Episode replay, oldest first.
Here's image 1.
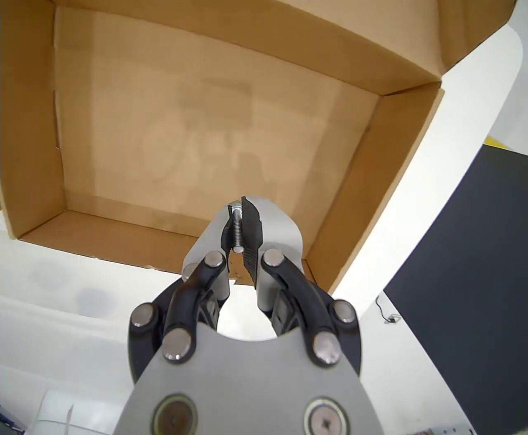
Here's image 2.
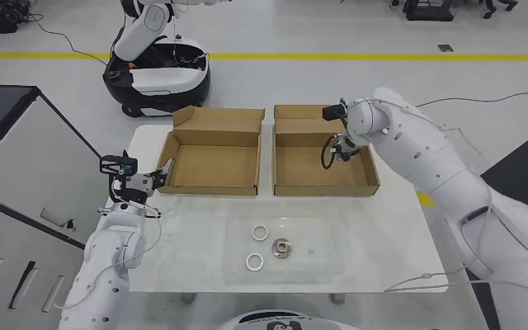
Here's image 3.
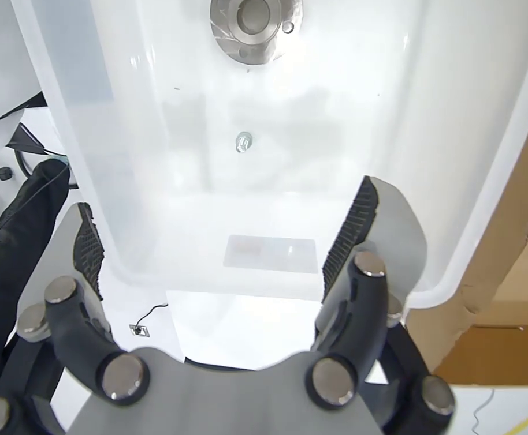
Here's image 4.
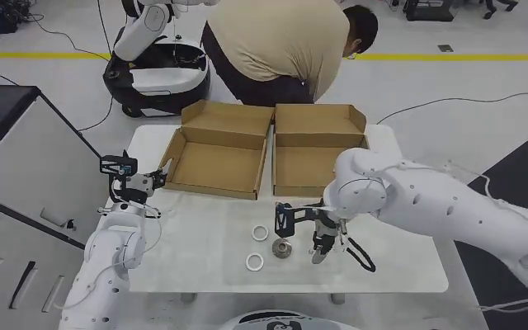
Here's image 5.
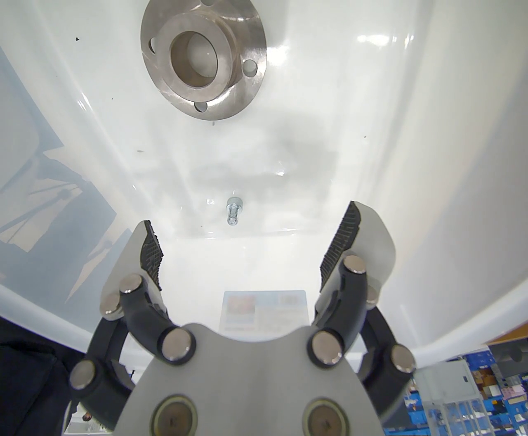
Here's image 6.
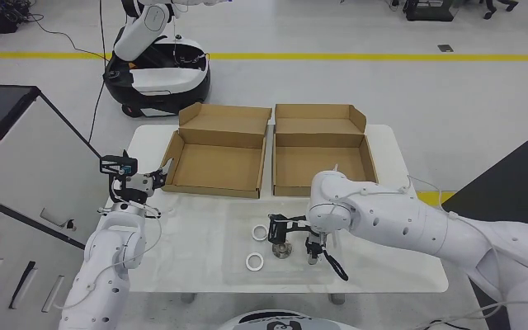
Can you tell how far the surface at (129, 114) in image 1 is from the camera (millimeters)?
189

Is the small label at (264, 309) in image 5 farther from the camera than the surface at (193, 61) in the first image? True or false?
false

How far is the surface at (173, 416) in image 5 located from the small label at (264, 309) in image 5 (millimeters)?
100

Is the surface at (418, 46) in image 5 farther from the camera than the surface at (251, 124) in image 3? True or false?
false

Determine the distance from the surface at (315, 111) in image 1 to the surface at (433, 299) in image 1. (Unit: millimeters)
680

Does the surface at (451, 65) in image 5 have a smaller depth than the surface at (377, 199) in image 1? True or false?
true

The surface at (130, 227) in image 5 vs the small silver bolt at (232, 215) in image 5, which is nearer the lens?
small silver bolt at (232, 215) in image 5

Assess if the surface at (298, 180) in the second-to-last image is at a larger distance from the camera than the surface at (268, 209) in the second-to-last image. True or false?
false

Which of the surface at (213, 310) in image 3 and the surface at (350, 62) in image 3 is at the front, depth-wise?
surface at (350, 62) in image 3

